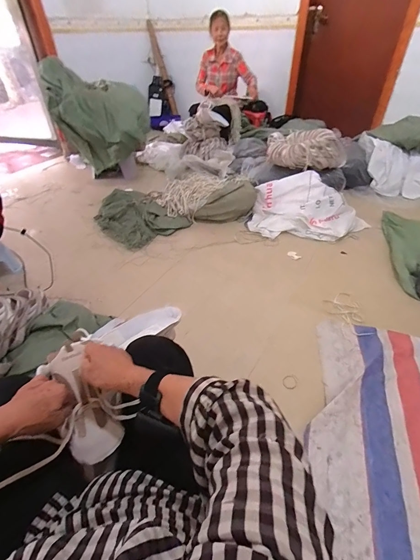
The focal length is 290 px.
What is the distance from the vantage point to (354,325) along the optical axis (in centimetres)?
119.5

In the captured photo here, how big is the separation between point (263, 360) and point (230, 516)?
0.92m

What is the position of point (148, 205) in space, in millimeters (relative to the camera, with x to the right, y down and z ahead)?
(-452, -546, 2126)

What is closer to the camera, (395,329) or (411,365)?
(411,365)

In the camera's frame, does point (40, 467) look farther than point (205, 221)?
No

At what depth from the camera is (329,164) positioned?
1.91 meters

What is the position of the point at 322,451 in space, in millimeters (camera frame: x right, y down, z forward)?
(325, 498, 839)

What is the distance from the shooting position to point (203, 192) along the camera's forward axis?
1.84 m

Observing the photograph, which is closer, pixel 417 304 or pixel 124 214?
pixel 417 304

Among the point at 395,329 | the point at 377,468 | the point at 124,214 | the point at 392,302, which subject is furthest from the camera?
the point at 124,214

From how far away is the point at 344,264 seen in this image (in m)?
1.52

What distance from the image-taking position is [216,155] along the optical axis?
2603 millimetres

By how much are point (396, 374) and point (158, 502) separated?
955mm

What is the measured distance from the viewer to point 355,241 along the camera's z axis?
5.499 ft

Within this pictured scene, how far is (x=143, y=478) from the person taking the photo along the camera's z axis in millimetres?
412

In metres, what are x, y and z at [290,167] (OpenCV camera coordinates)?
(0.584, -0.816, 2.097)

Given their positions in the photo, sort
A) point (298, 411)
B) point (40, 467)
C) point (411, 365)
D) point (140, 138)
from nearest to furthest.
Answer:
point (40, 467) < point (298, 411) < point (411, 365) < point (140, 138)

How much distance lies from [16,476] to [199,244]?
1.40 meters

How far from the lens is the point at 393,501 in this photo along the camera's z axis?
0.73m

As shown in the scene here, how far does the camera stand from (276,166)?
219.9 cm

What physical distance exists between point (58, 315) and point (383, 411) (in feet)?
4.17

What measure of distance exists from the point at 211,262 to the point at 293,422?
858 millimetres

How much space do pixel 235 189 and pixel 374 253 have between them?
0.89m
